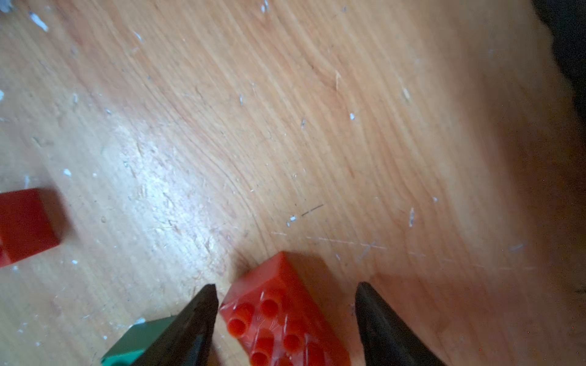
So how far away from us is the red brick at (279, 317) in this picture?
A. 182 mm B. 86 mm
B

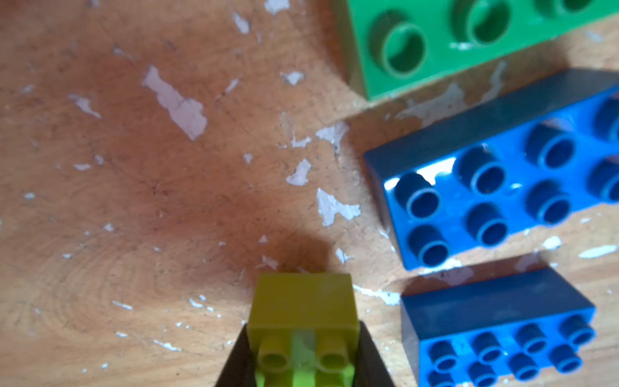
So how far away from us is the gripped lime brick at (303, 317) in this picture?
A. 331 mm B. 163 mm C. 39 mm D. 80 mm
D

